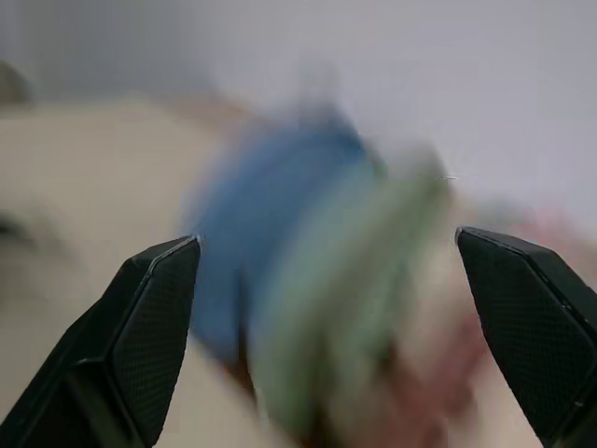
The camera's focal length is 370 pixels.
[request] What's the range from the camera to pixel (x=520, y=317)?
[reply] 0.074 m
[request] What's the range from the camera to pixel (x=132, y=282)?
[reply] 0.069 m
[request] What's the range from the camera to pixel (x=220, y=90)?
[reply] 0.872 m
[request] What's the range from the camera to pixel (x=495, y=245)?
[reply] 0.084 m
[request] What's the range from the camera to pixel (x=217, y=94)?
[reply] 0.882 m
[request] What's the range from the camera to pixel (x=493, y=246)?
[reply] 0.085 m
